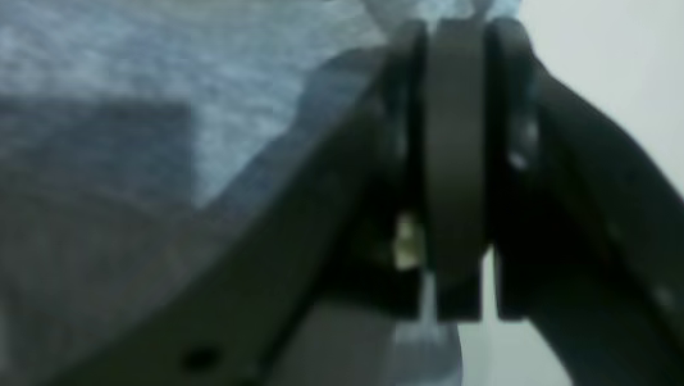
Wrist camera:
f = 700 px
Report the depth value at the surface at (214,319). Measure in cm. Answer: About 6.8 cm
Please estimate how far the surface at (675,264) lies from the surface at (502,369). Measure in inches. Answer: About 7.9 in
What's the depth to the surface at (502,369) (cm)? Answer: About 25.3 cm
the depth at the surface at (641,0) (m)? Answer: About 0.237 m
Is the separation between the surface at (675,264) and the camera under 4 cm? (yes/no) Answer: No
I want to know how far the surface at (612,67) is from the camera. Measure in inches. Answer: About 9.4 in
